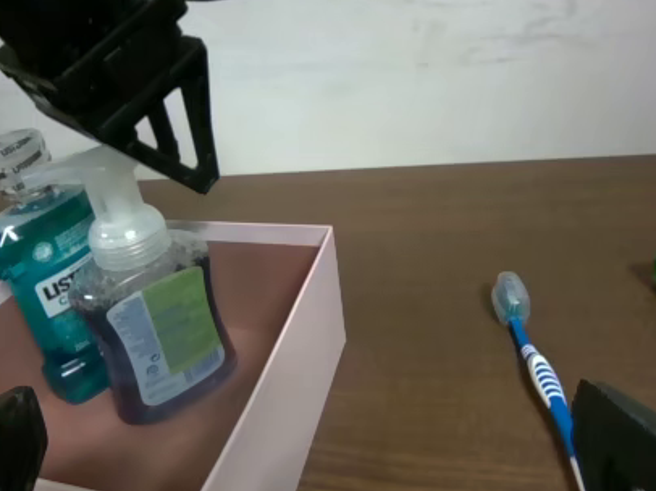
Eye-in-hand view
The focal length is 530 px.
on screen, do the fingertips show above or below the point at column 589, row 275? below
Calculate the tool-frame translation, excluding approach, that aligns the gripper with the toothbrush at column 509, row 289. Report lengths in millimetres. right: 146 mm / down: 120 mm
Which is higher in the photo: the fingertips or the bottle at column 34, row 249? the bottle at column 34, row 249
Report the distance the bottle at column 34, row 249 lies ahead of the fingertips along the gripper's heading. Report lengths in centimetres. 18.9 cm
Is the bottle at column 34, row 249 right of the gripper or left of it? left
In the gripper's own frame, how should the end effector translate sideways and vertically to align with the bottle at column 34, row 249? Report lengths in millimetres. left: 148 mm / down: 65 mm
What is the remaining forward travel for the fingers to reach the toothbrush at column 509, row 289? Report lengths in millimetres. 236 mm
